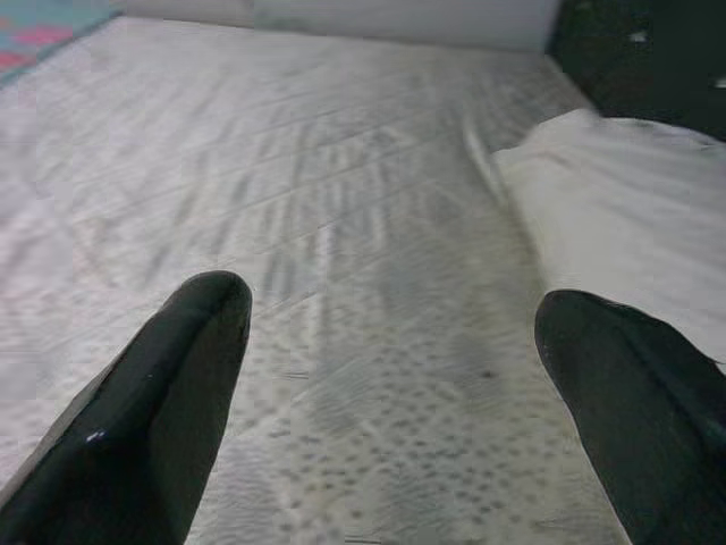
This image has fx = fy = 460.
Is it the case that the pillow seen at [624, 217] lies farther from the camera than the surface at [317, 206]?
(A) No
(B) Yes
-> (A)
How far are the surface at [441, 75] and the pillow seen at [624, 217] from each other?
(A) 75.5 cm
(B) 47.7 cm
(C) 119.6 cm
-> (A)
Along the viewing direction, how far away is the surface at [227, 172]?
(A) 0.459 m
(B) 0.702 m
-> (B)
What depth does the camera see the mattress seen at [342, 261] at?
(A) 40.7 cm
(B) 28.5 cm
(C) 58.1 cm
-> (C)
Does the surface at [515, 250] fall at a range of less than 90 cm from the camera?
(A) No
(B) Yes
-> (B)
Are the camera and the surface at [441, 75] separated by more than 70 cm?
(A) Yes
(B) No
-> (A)
